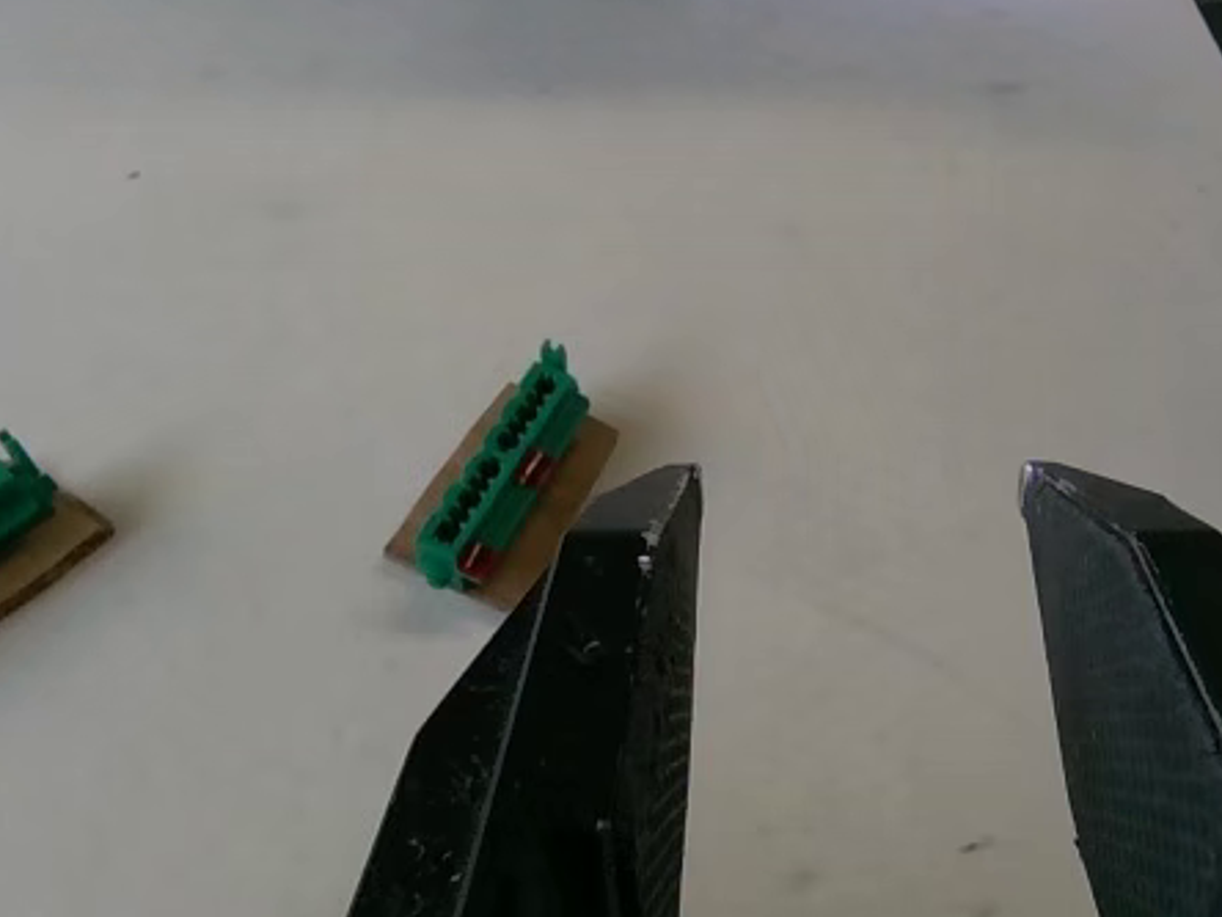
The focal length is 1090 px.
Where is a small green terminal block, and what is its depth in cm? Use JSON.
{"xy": [472, 530], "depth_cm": 18.2}
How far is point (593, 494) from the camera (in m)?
0.205
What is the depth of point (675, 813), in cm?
7.8
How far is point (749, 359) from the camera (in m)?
0.223
